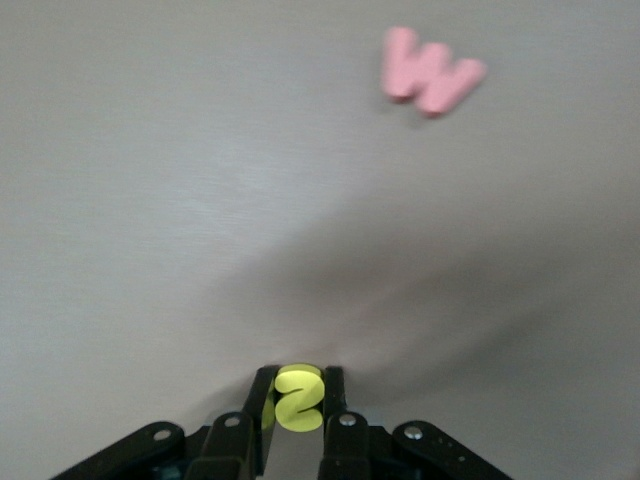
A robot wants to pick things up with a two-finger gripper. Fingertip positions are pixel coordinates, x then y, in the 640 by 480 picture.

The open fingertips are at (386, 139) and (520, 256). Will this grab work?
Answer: No

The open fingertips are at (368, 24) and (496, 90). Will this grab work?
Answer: Yes

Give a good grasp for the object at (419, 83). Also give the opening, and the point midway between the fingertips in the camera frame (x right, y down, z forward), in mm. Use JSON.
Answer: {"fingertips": [[396, 135], [447, 24]], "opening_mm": 46, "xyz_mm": [38, -63, 147]}

